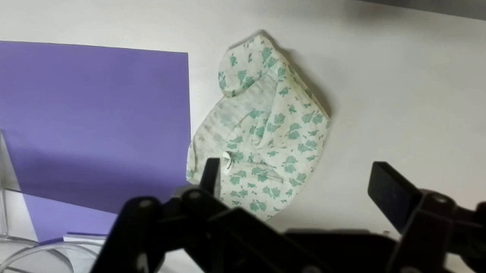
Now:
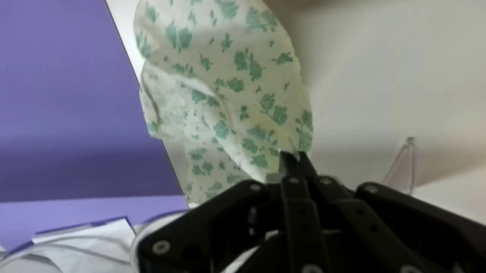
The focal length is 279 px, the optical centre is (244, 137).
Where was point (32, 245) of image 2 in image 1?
[61, 241]
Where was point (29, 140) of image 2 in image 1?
[98, 160]
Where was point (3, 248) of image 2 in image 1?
[37, 239]
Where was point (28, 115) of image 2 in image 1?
[106, 143]
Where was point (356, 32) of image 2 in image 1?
[353, 142]
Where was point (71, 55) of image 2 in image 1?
[152, 113]
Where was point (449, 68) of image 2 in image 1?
[421, 183]
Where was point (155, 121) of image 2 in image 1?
[192, 170]
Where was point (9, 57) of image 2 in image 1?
[112, 105]
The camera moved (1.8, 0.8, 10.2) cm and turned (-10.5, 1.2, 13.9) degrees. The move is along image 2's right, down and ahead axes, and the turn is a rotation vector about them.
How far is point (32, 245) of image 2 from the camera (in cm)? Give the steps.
In image 1: (61, 241)
Lens distortion: small
With the camera's turn undone = (61, 241) rotated by (10.5, -1.2, -13.9) degrees = (87, 226)
Shift in x = 87 − 32 = 55 px
Pixels from centre = 87 − 244 = -157 px
Depth = (focal length × move right − pixels from centre × move ahead) ÷ shift = (279 × 1.8 − (-157) × 10.2) ÷ 55 = (502.2 − (-1601.4)) ÷ 55 = 2103.6 ÷ 55 = 38.2 cm
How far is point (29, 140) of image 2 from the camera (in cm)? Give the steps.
In image 1: (98, 160)
Lens distortion: small
With the camera's turn undone = (98, 160) rotated by (10.5, -1.2, -13.9) degrees = (96, 144)
Shift in x = 96 − 29 = 67 px
Pixels from centre = 96 − 244 = -148 px
Depth = (focal length × move right − pixels from centre × move ahead) ÷ shift = (279 × 1.8 − (-148) × 10.2) ÷ 67 = (502.2 − (-1509.6)) ÷ 67 = 2011.8 ÷ 67 = 30.0 cm
